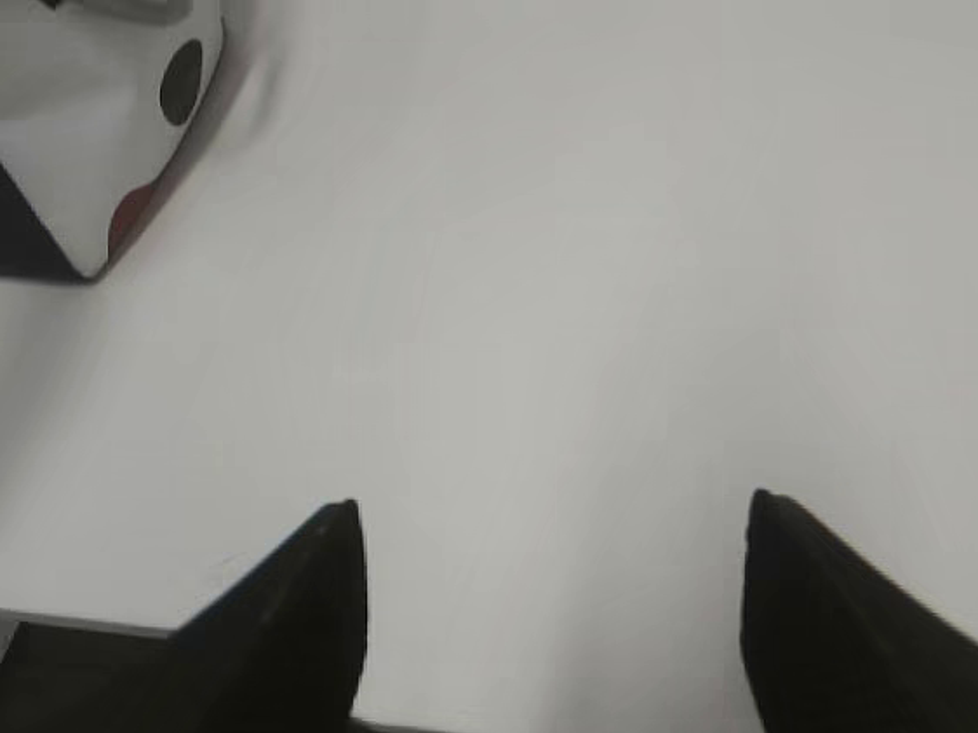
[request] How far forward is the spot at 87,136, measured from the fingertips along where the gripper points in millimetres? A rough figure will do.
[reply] About 338 millimetres
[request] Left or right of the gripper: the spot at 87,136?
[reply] Left
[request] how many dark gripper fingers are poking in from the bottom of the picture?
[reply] two of them
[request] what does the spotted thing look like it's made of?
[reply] maybe fabric or soft plastic
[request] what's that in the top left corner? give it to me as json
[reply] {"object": "white item with dark and red spots"}
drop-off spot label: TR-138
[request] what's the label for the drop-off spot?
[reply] the drop-off spot is labelled TR-138.
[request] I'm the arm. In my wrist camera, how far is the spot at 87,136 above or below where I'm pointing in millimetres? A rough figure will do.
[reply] Up: 8 millimetres
